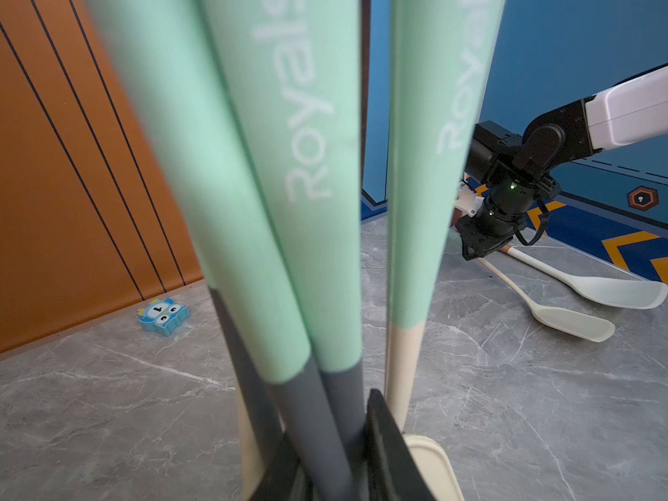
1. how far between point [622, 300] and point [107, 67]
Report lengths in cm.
Roughly 85.2 cm.
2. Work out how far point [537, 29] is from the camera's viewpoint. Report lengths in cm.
Roughly 60.0 cm.
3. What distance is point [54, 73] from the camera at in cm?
Roughly 36.2 cm.
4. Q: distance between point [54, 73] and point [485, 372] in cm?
Roughly 66.3 cm.
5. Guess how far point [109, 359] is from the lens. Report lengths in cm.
Roughly 41.3 cm.
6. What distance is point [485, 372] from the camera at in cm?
Roughly 36.9 cm.
